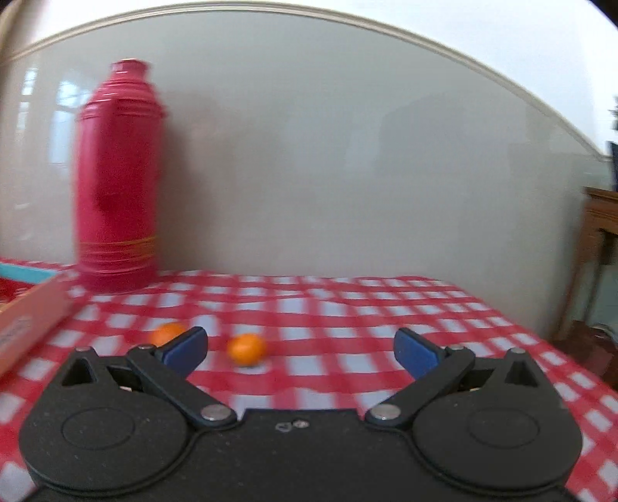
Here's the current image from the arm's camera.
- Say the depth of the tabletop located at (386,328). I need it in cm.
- Approx. 35.3 cm
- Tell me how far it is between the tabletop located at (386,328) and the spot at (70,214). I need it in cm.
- Approx. 62.1 cm
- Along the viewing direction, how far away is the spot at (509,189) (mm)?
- Approx. 579 mm
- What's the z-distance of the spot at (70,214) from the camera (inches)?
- Approx. 17.5 in
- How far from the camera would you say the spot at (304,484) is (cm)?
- Approx. 3.8 cm
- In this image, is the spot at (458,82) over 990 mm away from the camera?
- No
